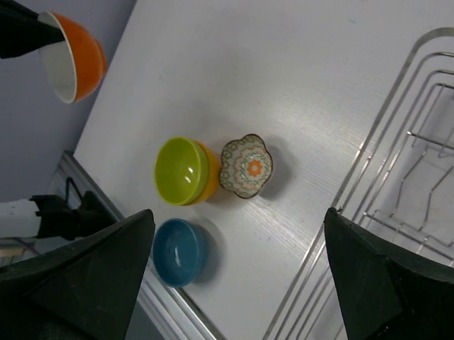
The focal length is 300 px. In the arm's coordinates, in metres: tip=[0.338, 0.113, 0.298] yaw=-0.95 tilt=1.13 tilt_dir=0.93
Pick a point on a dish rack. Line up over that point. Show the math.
Dish rack: at (413, 185)
Going straight down, the gripper lands at: (367, 225)
Gap right in the image ~ 0.057 m
Gap up in the image ~ 0.047 m
Image right, in the arm's axes = (cos(yaw), sin(yaw)) = (cos(-0.95), sin(-0.95)) = (0.582, -0.813)
Image up, in the arm's axes = (-sin(yaw), cos(yaw)) = (0.813, 0.582)
Move = gap right * image right + gap up * image up = 0.057 * (0.582, -0.813) + 0.047 * (0.813, 0.582) = (0.071, -0.019) m
Target = tip + move = (0.338, 0.113) + (0.071, -0.019) = (0.409, 0.094) m
Length of the move = sqrt(0.071**2 + (-0.019)**2) = 0.073 m
Lined up before the move (within 0.02 m)? 0.073 >= 0.02, so no
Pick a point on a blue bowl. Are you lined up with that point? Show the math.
Blue bowl: at (179, 241)
Going straight down, the gripper lands at: (367, 225)
Gap right in the image ~ -0.332 m
Gap up in the image ~ -0.027 m
Image right, in the arm's axes = (cos(yaw), sin(yaw)) = (cos(-0.95), sin(-0.95)) = (0.582, -0.813)
Image up, in the arm's axes = (-sin(yaw), cos(yaw)) = (0.813, 0.582)
Move = gap right * image right + gap up * image up = -0.332 * (0.582, -0.813) + (-0.027) * (0.813, 0.582) = (-0.215, 0.254) m
Target = tip + move = (0.338, 0.113) + (-0.215, 0.254) = (0.123, 0.367) m
Length of the move = sqrt((-0.215)**2 + 0.254**2) = 0.333 m
Lined up (within 0.02 m)? 0.333 >= 0.02, so no
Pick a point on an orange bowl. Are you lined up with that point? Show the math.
Orange bowl: at (74, 60)
Going straight down, the gripper lands at: (367, 225)
Gap right in the image ~ -0.282 m
Gap up in the image ~ 0.203 m
Image right, in the arm's axes = (cos(yaw), sin(yaw)) = (cos(-0.95), sin(-0.95)) = (0.582, -0.813)
Image up, in the arm's axes = (-sin(yaw), cos(yaw)) = (0.813, 0.582)
Move = gap right * image right + gap up * image up = -0.282 * (0.582, -0.813) + 0.203 * (0.813, 0.582) = (0.001, 0.347) m
Target = tip + move = (0.338, 0.113) + (0.001, 0.347) = (0.339, 0.460) m
Length of the move = sqrt(0.001**2 + 0.347**2) = 0.347 m
Lined up (within 0.02 m)? 0.347 >= 0.02, so no
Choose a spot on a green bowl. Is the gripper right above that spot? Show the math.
Green bowl: at (183, 162)
Going straight down, the gripper lands at: (367, 225)
Gap right in the image ~ -0.289 m
Gap up in the image ~ 0.112 m
Image right, in the arm's axes = (cos(yaw), sin(yaw)) = (cos(-0.95), sin(-0.95)) = (0.582, -0.813)
Image up, in the arm's axes = (-sin(yaw), cos(yaw)) = (0.813, 0.582)
Move = gap right * image right + gap up * image up = -0.289 * (0.582, -0.813) + 0.112 * (0.813, 0.582) = (-0.077, 0.300) m
Target = tip + move = (0.338, 0.113) + (-0.077, 0.300) = (0.261, 0.413) m
Length of the move = sqrt((-0.077)**2 + 0.300**2) = 0.310 m
Lined up (within 0.02 m)? 0.310 >= 0.02, so no
